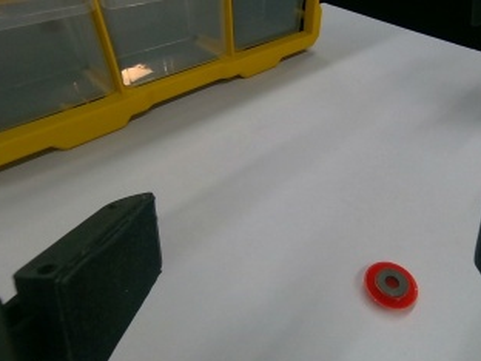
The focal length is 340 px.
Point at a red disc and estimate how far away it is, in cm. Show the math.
Position in the image: (389, 283)
Endpoints: (364, 285), (415, 285)
Apparent span = 415 - 364 = 51 px
Real span ≈ 2.9 cm
Distance = focal length * real span / apparent span = 340 * 2.9 / 51 = 19.3 cm
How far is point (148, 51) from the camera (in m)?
0.288
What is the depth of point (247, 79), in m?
0.369
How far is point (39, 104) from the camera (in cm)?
24.6
